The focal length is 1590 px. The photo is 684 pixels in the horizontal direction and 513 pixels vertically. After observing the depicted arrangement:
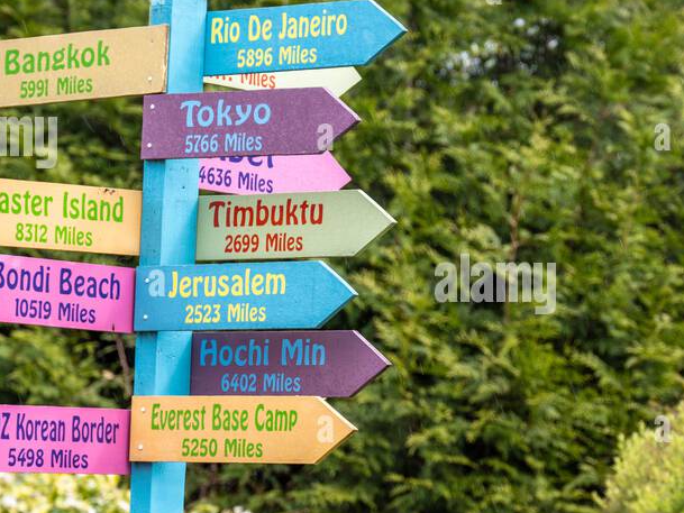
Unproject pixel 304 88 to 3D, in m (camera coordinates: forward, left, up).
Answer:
(3.69, 0.08, 0.39)

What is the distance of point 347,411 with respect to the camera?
8615mm

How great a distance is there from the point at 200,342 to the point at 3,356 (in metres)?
5.23

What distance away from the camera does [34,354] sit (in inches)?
349

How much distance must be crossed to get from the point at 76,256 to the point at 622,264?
3214mm

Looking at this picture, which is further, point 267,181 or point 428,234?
point 428,234

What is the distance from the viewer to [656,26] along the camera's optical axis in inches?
383

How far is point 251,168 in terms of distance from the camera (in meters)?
4.11

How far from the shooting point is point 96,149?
30.3ft

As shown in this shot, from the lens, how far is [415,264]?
871 centimetres

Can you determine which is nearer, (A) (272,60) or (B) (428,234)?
(A) (272,60)

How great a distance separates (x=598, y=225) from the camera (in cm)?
919

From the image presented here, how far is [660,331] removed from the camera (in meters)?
8.83

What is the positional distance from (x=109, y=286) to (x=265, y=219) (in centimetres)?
40

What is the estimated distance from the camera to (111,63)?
3.94 meters

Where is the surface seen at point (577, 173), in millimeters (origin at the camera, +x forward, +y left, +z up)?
(8941, -1331, 472)

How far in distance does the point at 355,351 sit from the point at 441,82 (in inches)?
232

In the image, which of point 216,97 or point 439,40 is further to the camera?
point 439,40

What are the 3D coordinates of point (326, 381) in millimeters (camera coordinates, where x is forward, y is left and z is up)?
(3700, 36, -290)

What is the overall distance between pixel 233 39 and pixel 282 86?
265mm

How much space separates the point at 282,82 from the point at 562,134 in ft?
16.7
